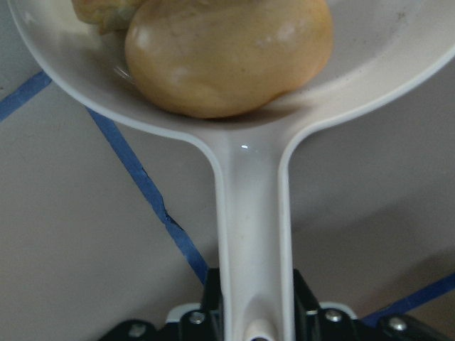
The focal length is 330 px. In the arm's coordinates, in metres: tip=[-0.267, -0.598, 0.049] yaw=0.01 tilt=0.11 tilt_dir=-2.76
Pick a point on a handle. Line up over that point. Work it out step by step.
Handle: at (252, 187)
Spot straight below the gripper: (253, 291)
Gap right in the picture ~ 0.000 m
Gap up in the picture ~ 0.053 m
Picture right, in the arm's axes = (cos(yaw), sin(yaw)) = (cos(0.01), sin(0.01)) = (1.000, 0.010)
Picture up, in the arm's axes = (-sin(yaw), cos(yaw)) = (-0.010, 1.000)
Move = gap right * picture right + gap up * picture up = 0.000 * (1.000, 0.010) + 0.053 * (-0.010, 1.000) = (-0.001, 0.053) m
New position = tip + move = (-0.267, -0.598) + (-0.001, 0.053) = (-0.268, -0.545) m
Distance to move = sqrt((-0.001)**2 + 0.053**2) = 0.053 m
Lined up before moving (within 0.02 m)? 0.053 >= 0.02, so no
